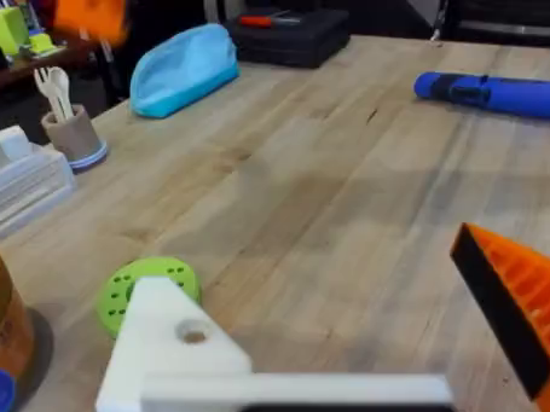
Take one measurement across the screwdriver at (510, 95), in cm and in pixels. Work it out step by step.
True span ≈ 4.4 cm
Edge pixels: (509, 113), (512, 78)
Apparent span = sqrt((512 - 509)^2 + (113 - 78)^2) = 35 px
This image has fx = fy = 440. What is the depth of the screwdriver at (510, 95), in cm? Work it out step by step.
Distance from the camera = focal length * true span / apparent span = 440 * 4.4 / 35 = 55.3 cm
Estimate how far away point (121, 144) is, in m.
0.648
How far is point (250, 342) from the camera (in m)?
0.352
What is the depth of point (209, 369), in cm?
9.4
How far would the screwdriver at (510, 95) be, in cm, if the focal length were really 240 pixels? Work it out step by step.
Distance from the camera = focal length * true span / apparent span = 240 * 4.4 / 35 = 30.2 cm
